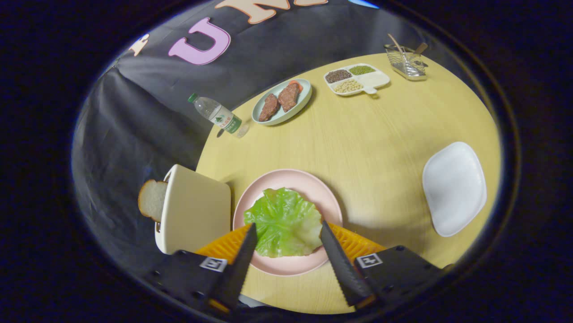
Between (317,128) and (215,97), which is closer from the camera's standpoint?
(317,128)

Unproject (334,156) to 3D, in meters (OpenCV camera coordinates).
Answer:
(0.077, -0.022, 0.248)

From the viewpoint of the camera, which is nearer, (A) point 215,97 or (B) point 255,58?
(B) point 255,58

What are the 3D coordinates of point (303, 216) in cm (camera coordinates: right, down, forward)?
(1.9, 7.8, 19.2)

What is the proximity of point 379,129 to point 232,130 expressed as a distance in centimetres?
40.4

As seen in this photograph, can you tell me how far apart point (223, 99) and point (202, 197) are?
2.078ft

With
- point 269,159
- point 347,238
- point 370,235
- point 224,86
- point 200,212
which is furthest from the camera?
point 224,86

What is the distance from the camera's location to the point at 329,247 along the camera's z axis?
4.36 inches

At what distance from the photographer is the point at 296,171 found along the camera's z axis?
0.782ft

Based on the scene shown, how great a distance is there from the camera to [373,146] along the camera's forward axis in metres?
0.21

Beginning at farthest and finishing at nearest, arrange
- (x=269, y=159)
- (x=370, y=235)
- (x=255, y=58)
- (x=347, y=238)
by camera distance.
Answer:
(x=255, y=58) → (x=269, y=159) → (x=370, y=235) → (x=347, y=238)

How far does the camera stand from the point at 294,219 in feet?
0.63

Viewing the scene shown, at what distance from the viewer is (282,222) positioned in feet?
0.63

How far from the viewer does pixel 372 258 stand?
63mm

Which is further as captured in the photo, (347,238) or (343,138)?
(343,138)

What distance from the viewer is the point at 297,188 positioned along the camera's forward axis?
0.801 feet

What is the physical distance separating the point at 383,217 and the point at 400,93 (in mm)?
298

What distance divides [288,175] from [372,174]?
0.14 meters

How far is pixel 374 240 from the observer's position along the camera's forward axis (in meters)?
0.15

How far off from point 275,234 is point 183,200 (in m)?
0.19

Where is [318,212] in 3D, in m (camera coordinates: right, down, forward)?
(0.039, 0.071, 0.190)

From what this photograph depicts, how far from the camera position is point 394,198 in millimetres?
165

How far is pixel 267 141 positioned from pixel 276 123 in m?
0.06
